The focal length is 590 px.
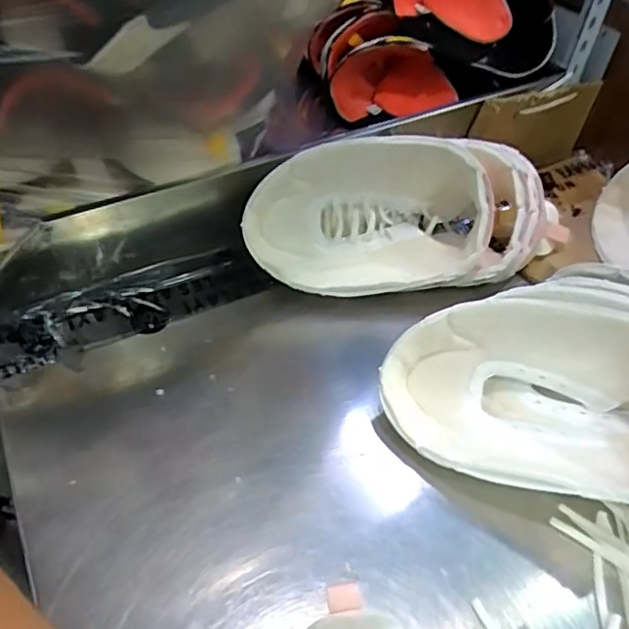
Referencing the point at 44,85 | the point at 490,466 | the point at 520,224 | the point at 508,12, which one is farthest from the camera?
the point at 508,12

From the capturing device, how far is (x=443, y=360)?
0.476 m

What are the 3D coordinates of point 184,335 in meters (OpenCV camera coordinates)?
(-0.117, 0.019, 0.529)

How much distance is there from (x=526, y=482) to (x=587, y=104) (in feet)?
1.774

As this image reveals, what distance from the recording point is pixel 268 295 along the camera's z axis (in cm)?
56.9

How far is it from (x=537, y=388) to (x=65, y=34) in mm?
415

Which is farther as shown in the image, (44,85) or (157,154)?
(157,154)

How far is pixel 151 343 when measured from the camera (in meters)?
0.526

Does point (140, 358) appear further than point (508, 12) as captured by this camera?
No

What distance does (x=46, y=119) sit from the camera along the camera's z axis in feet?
1.338

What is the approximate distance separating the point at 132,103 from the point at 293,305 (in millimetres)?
235

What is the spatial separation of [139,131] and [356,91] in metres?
0.421

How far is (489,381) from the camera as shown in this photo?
18.99 inches

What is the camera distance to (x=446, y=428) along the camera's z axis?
45.3 centimetres

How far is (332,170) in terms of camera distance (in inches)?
21.49

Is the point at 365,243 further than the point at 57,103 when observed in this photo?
Yes

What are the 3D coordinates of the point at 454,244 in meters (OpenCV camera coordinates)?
(0.142, -0.071, 0.597)

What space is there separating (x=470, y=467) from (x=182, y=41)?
1.156 ft

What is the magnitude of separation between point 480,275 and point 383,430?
187 millimetres

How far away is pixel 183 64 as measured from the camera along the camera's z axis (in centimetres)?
40.4

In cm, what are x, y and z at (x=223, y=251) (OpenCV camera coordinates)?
(-9.2, -6.4, 59.5)

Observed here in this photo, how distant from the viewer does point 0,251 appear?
1.574 ft

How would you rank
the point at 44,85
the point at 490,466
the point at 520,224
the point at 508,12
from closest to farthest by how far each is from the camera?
the point at 44,85 → the point at 490,466 → the point at 520,224 → the point at 508,12
